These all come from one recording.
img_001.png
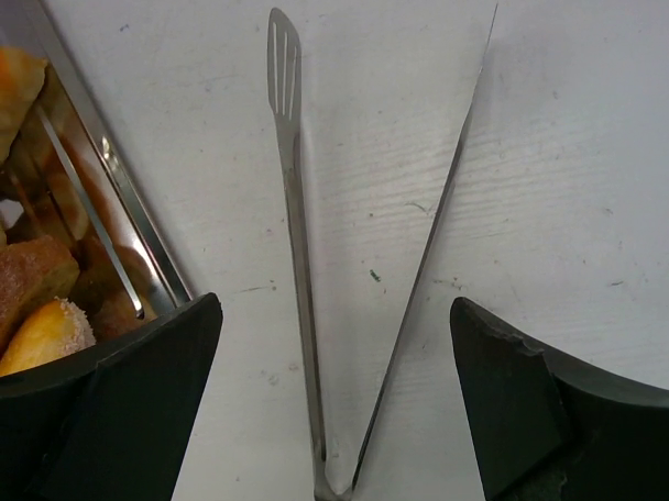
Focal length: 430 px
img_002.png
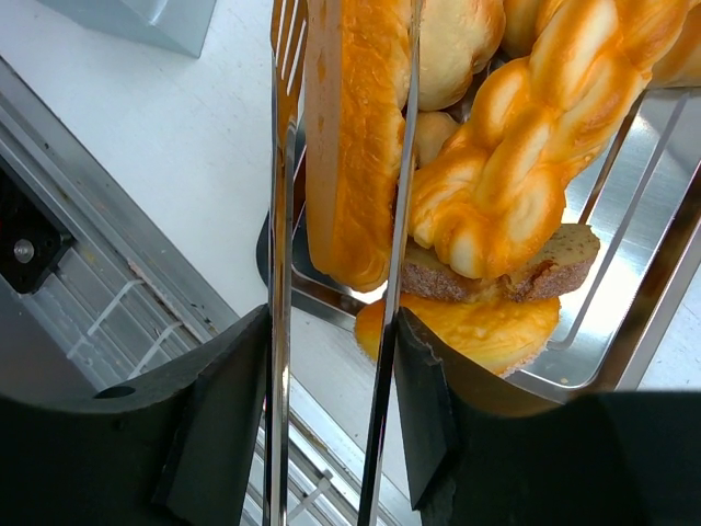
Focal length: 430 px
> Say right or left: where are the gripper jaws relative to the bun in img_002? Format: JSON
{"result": "left"}
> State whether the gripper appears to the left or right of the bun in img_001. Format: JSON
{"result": "right"}
